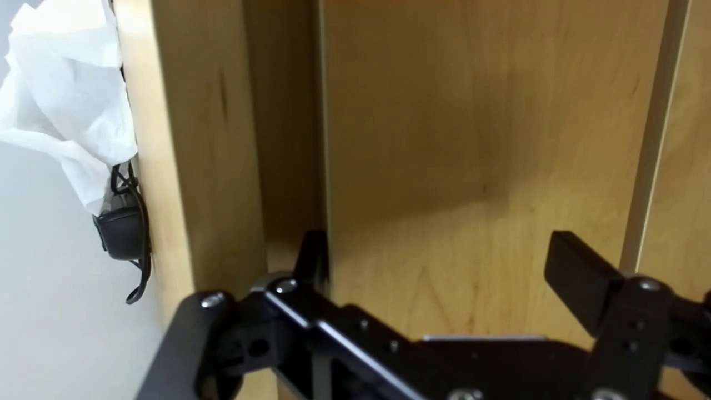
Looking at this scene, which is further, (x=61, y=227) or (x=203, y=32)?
(x=61, y=227)

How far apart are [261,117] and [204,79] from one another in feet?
0.081

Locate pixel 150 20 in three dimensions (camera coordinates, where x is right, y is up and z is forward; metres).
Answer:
(-0.050, 0.044, 0.098)

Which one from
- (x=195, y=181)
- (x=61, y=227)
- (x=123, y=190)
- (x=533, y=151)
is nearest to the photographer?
(x=195, y=181)

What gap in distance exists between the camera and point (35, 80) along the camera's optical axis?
0.327 metres

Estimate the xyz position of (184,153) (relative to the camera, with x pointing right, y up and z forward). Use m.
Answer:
(-0.046, 0.013, 0.109)

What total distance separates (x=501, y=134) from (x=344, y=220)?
0.082 metres

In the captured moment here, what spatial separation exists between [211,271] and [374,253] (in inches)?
2.59

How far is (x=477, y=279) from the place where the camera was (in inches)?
7.70

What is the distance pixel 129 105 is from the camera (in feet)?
1.047

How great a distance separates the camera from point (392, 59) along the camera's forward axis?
0.144 metres

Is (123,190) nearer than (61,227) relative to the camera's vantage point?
Yes

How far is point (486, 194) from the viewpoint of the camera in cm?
18.4

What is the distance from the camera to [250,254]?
129 millimetres

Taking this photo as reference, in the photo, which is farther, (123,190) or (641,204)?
(123,190)

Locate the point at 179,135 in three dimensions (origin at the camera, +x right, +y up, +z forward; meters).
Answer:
(-0.047, 0.017, 0.107)

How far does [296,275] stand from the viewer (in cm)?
12.3

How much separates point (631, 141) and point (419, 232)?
0.487 feet

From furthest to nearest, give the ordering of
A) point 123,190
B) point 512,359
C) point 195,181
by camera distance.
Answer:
point 123,190, point 195,181, point 512,359

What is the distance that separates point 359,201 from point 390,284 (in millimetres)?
41

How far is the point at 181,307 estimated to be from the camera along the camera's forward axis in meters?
0.104

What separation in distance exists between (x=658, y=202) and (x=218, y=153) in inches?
10.90

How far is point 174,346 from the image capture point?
0.295 feet
